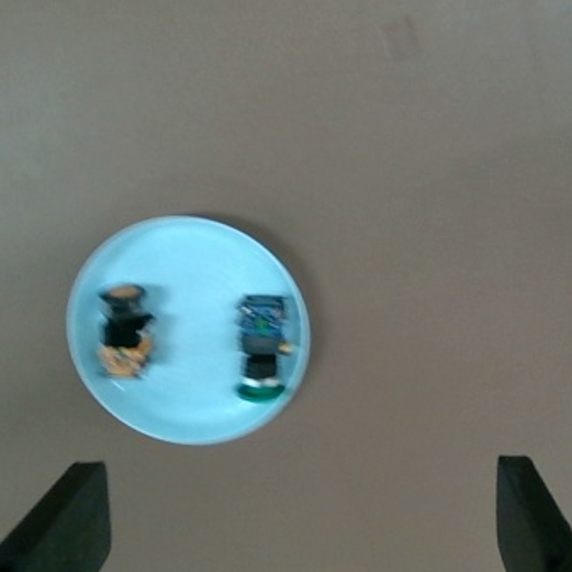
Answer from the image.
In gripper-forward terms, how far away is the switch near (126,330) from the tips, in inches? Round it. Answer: 13 in
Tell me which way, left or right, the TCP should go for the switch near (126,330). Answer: left
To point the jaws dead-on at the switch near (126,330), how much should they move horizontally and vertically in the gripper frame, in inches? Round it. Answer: 6 in to the left and 2 in down
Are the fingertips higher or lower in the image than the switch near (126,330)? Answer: lower
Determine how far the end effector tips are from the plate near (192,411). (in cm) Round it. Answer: 40 cm
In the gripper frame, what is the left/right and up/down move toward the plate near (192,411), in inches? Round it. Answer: 5 in to the left and 5 in down
